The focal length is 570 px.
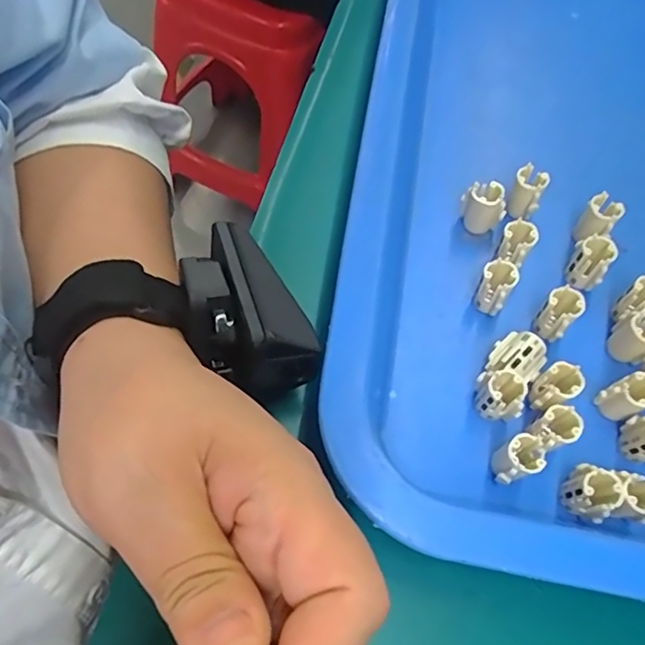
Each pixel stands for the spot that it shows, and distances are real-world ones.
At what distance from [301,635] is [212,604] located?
22mm

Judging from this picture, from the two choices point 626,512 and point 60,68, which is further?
point 60,68

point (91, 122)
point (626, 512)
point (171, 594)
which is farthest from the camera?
point (91, 122)

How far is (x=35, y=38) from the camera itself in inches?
9.34

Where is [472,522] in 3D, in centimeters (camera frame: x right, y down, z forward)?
(4.6, 6.2, 17.2)

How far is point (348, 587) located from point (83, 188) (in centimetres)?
22.5

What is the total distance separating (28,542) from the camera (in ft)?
0.772

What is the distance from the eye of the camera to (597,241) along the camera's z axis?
0.244 meters

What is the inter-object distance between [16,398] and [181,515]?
100 mm

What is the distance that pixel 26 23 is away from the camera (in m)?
0.234

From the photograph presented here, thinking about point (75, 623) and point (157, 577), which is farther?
point (75, 623)

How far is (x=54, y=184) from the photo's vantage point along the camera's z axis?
0.870 feet

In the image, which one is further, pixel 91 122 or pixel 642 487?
pixel 91 122

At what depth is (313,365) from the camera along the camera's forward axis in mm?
199

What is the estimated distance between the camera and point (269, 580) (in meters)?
0.134

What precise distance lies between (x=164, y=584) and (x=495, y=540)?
0.099 metres

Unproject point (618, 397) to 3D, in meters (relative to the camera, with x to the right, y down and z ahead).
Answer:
(0.113, 0.029, 0.217)

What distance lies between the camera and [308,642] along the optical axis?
0.117 meters

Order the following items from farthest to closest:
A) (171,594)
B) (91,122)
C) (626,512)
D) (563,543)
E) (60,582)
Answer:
(91,122) > (60,582) > (626,512) > (563,543) > (171,594)

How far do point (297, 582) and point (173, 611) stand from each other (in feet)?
0.100

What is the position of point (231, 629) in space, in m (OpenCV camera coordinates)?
(-0.020, 0.067, 0.119)

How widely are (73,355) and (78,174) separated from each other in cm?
12.3

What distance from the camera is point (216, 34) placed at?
90.9 cm
